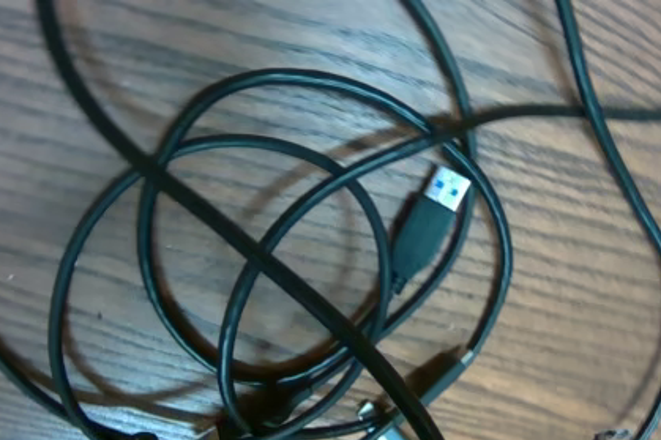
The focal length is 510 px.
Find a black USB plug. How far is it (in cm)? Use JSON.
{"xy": [428, 223], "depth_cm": 18.1}
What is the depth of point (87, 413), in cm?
18.0
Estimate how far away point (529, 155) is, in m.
0.192
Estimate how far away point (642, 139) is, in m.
0.202
